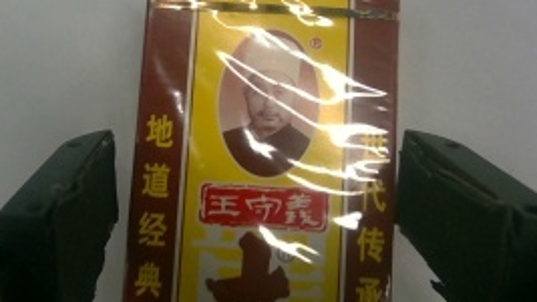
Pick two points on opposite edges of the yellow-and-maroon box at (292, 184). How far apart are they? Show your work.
Physical size ≈ 5.0 cm
Edges: (134, 178), (393, 189)
Apparent size = √((393 - 134)² + (189 - 178)²) = 259 px
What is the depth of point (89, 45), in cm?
12.7
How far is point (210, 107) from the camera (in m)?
0.086
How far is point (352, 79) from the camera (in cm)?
9.8
